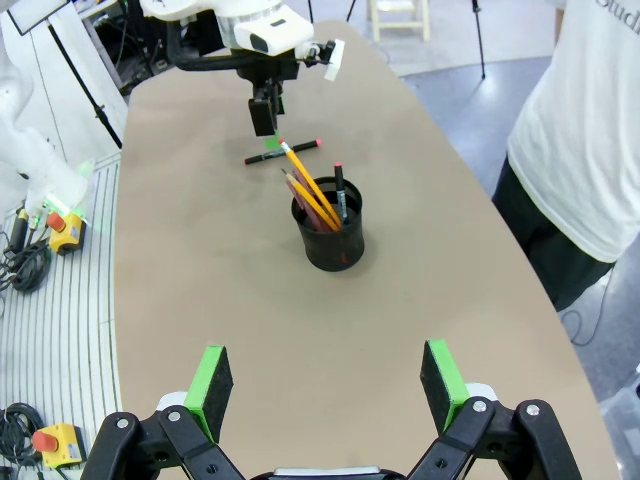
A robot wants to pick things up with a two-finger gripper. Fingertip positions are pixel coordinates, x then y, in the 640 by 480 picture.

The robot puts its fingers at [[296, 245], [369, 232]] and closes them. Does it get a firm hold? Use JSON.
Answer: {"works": true}

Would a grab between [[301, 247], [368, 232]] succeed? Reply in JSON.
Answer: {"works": true}

